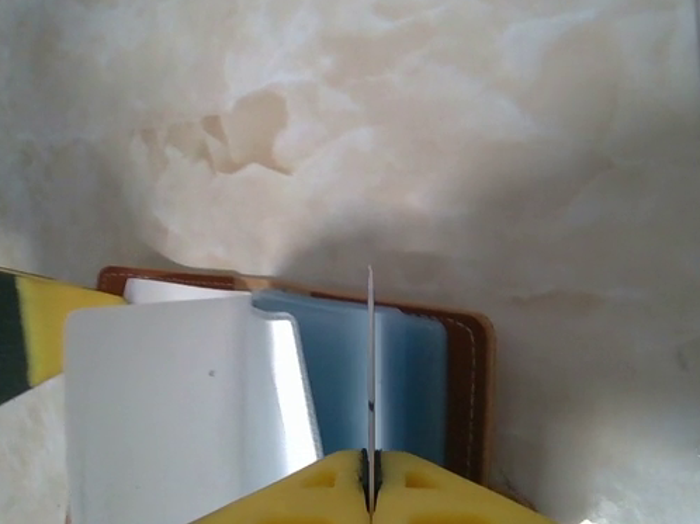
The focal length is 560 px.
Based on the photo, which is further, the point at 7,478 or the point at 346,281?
the point at 7,478

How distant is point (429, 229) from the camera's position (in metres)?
0.148

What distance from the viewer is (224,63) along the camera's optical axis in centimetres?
19.2

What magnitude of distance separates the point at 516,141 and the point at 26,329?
15.5 cm

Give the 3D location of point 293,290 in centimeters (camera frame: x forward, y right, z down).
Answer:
(17.7, -1.8, 0.9)

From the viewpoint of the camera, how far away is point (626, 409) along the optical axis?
0.121 meters

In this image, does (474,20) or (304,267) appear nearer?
(474,20)

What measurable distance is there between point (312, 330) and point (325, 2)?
99 mm

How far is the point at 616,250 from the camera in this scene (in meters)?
0.121

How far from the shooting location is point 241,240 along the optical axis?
0.190 metres

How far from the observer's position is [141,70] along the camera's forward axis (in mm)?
219

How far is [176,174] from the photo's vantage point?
20.8 cm

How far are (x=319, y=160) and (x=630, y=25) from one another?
0.292 ft

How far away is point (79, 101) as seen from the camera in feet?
0.804

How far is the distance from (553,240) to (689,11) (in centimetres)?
5.5

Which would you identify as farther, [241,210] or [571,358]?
[241,210]

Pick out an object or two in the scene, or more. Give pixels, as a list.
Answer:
- thin leaf (371, 354)

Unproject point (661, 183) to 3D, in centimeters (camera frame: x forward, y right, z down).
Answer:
(11.6, 6.7, -1.7)
